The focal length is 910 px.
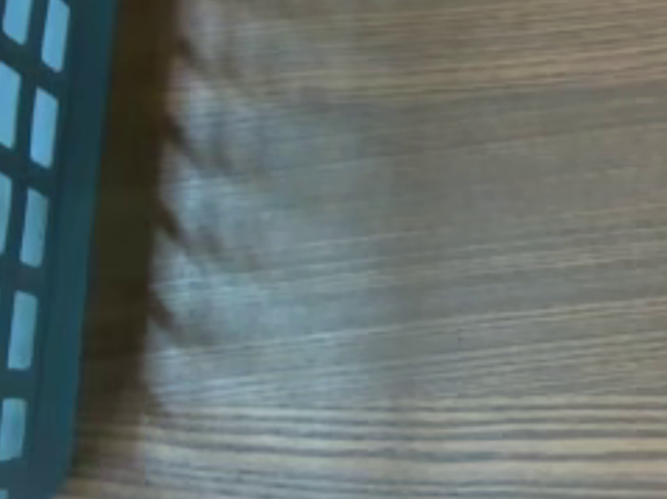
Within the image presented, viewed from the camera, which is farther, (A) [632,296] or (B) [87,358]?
(B) [87,358]

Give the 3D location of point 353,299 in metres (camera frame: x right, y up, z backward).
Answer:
(0.009, -0.020, -0.357)

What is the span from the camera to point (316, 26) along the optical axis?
0.387 m

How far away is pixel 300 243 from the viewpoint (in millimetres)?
370

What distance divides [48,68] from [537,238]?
0.184m

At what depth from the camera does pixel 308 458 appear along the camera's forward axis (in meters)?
0.350

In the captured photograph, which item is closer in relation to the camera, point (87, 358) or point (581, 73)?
point (581, 73)

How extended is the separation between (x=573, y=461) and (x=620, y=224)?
3.52 inches

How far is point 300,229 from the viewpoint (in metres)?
0.371

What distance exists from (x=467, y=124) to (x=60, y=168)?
6.00 inches

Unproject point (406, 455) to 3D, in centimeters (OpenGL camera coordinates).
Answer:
(2.7, -7.7, -33.7)

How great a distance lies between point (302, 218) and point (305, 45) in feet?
0.238

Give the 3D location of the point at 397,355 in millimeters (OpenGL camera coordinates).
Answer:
(25, -40, -346)

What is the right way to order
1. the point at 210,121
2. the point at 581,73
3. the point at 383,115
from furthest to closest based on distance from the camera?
the point at 210,121
the point at 383,115
the point at 581,73

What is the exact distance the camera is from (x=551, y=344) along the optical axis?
1.068 ft

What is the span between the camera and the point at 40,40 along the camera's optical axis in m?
0.353

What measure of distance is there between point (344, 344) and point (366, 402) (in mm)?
24

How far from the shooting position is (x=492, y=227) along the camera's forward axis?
343mm

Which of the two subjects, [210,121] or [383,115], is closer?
[383,115]

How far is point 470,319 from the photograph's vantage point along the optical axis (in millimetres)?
339

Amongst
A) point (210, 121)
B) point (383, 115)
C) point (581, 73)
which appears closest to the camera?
point (581, 73)

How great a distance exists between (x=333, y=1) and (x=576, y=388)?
18.7 centimetres

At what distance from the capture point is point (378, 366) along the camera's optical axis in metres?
0.348
